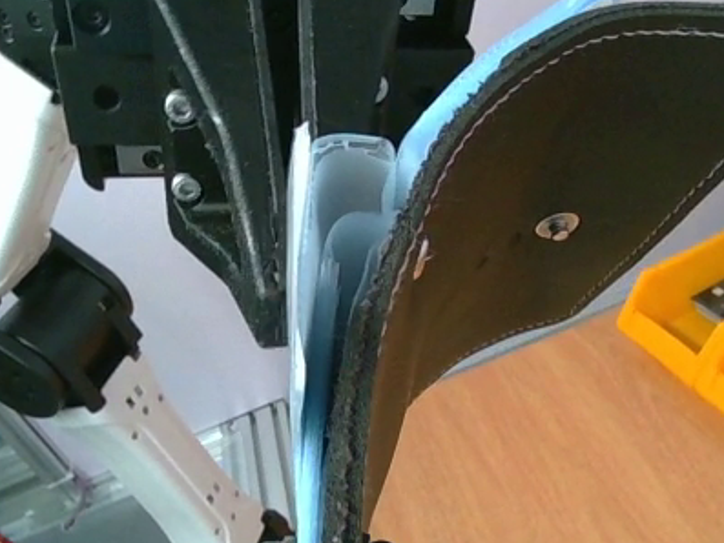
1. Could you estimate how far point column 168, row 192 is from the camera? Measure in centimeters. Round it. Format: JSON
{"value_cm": 18}
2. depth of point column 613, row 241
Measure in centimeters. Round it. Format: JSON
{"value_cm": 14}
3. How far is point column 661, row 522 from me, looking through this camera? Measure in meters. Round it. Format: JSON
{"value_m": 0.62}
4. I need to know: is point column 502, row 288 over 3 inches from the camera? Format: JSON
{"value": true}
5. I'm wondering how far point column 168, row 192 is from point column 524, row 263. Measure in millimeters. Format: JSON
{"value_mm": 88}
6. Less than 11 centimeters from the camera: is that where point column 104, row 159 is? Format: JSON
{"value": false}
